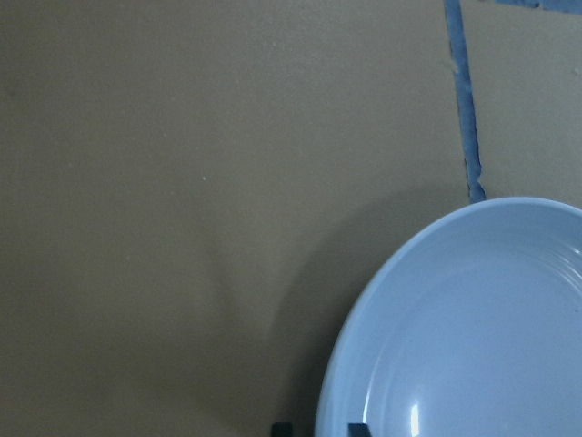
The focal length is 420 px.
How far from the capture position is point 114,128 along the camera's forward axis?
0.536 ft

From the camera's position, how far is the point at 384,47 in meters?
0.20

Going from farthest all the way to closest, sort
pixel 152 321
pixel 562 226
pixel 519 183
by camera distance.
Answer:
pixel 519 183
pixel 562 226
pixel 152 321

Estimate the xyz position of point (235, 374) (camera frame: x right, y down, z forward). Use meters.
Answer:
(-0.022, 0.060, 0.165)

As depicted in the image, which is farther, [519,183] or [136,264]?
[519,183]

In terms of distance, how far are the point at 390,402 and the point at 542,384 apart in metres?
0.08

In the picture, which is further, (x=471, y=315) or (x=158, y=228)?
(x=471, y=315)

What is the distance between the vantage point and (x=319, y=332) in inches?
6.96

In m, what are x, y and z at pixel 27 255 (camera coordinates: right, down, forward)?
(-0.093, 0.012, 0.149)

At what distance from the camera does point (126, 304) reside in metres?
0.16

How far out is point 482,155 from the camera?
212 mm

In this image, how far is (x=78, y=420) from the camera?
0.482 feet

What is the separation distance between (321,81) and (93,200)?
0.11 metres

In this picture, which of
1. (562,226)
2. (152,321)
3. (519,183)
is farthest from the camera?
(519,183)

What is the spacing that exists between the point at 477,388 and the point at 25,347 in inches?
7.32

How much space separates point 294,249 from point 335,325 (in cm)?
3.6

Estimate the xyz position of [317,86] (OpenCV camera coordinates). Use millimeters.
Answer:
(12, -61, 190)

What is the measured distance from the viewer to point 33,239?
0.15m

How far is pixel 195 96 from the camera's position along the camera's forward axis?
0.570ft

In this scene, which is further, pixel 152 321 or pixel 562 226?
pixel 562 226

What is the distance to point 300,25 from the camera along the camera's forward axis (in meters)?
0.19

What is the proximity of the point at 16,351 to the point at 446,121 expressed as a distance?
20.4 centimetres

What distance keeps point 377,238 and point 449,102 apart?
0.262 feet
